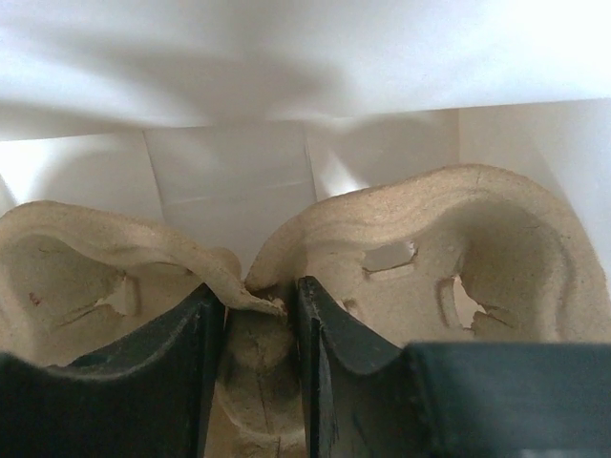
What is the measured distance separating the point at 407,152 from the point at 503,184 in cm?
7.4

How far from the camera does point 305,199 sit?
0.209 metres

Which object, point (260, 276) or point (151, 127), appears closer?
point (260, 276)

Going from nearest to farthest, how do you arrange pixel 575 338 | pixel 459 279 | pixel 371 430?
1. pixel 371 430
2. pixel 575 338
3. pixel 459 279

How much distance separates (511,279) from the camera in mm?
138

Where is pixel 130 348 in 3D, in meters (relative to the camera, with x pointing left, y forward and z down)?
(0.034, 0.077, 0.023)

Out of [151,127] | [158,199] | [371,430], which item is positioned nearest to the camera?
[371,430]

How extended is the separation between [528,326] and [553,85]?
4.29 inches

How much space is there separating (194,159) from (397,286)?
10.9 centimetres

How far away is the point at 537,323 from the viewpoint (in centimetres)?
13.1

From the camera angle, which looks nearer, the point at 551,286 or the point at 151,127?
the point at 551,286

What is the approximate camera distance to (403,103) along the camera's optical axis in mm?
181

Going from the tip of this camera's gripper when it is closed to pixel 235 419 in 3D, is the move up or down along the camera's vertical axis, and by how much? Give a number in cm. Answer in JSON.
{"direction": "down", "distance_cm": 4.3}

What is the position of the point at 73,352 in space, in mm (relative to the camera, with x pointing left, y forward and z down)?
(87, 148, 46)

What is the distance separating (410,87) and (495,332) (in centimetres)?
10.3

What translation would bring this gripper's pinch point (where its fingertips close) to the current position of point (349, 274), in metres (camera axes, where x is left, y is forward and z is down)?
(-0.033, 0.006, -0.002)

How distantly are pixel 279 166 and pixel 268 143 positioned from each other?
13 mm

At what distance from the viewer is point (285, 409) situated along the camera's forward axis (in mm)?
133

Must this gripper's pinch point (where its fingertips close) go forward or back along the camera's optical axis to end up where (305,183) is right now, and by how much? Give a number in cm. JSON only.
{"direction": "forward", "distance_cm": 5.6}

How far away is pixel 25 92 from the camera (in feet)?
0.563

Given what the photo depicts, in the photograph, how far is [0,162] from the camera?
0.621 feet

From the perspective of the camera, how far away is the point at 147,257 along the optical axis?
0.125m

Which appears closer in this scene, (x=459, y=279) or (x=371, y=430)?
(x=371, y=430)

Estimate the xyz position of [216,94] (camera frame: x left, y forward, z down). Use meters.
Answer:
(0.039, 0.177, -0.058)

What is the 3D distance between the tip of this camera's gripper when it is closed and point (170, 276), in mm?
33

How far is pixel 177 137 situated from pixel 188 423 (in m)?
0.135

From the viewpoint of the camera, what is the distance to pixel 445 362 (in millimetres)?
34
